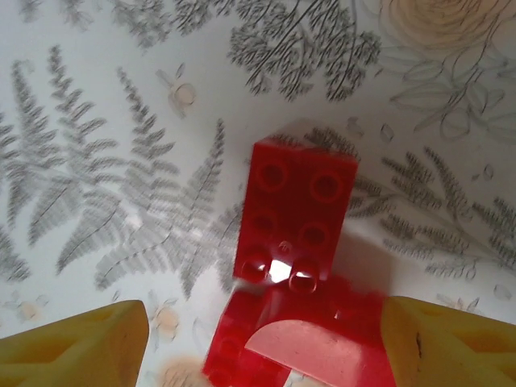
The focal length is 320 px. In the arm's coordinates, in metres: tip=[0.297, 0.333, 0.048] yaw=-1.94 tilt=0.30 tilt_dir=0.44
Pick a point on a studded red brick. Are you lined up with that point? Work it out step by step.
Studded red brick: at (299, 214)
Spot straight below the gripper: (272, 290)
Error right in the picture ≈ 0.009 m
Error up in the picture ≈ 0.027 m
Picture right, in the arm's axes = (cos(yaw), sin(yaw)) = (cos(-1.94), sin(-1.94)) = (-0.361, -0.933)
Picture up, in the arm's axes = (-sin(yaw), cos(yaw)) = (0.933, -0.361)
Move = error right × picture right + error up × picture up = 0.009 × (-0.361, -0.933) + 0.027 × (0.933, -0.361) = (0.022, -0.018) m
Target = tip + move = (0.297, 0.333) + (0.022, -0.018) = (0.319, 0.315) m
Length of the move = √(0.022² + (-0.018)²) = 0.028 m
Lined up (within 0.02 m)? 0.028 ≥ 0.02, so no
